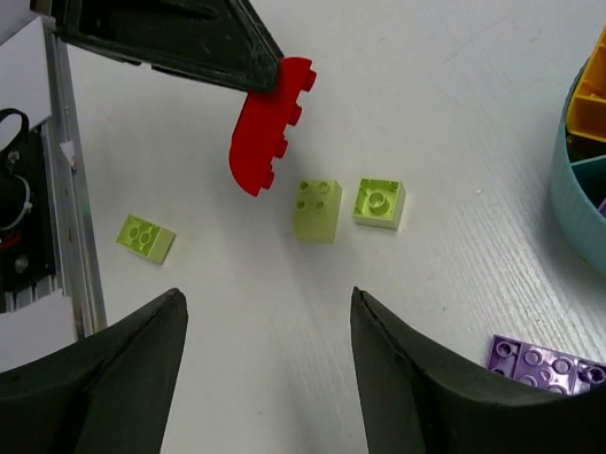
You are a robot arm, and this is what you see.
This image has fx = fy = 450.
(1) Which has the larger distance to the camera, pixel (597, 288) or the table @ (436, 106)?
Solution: the table @ (436, 106)
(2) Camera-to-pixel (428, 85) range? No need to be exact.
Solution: 37 centimetres
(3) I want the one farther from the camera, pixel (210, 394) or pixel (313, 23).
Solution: pixel (313, 23)
